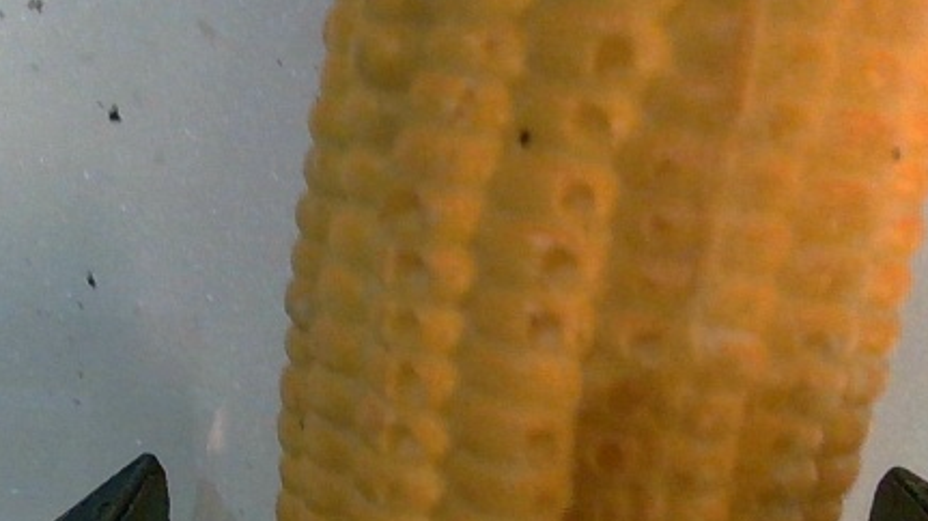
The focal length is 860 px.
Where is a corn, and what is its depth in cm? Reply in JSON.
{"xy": [653, 22], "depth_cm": 6.0}
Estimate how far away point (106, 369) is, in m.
0.111
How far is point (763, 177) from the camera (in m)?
0.063
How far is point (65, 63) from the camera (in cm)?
10.3
